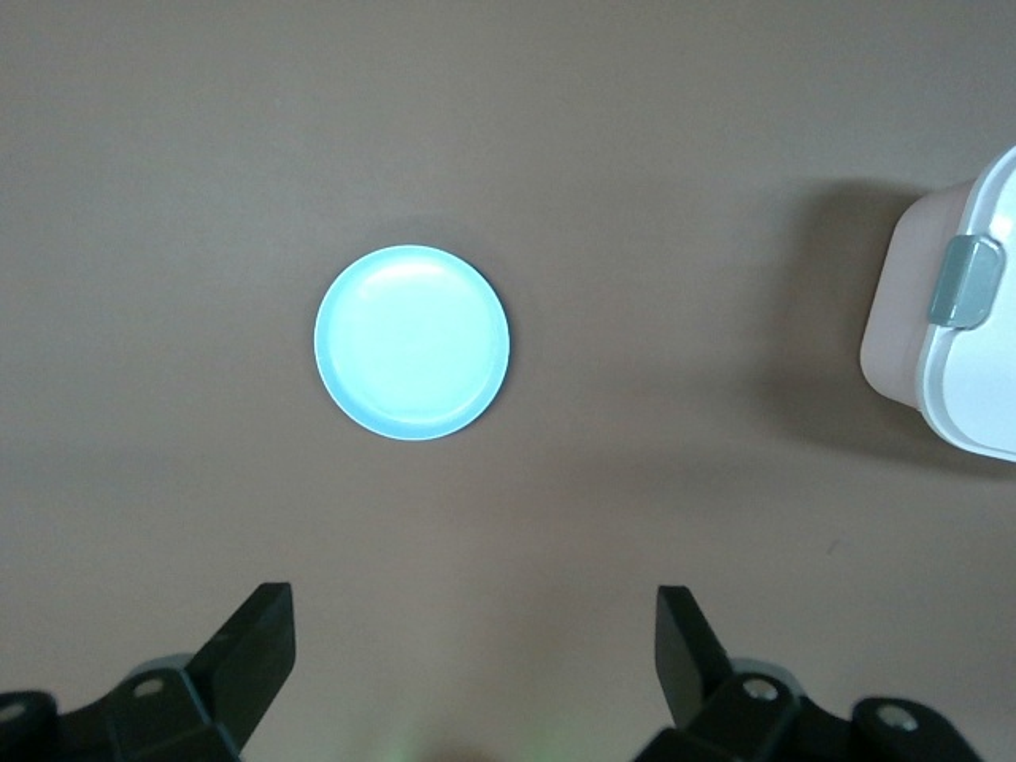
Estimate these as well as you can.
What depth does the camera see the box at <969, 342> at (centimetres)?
I'd estimate 44.2 centimetres.
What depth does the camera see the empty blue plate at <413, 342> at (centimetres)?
I'd estimate 59.7 centimetres.
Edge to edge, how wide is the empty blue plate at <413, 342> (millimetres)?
188 millimetres or so.
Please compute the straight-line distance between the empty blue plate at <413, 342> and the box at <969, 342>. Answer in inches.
~17.9 inches
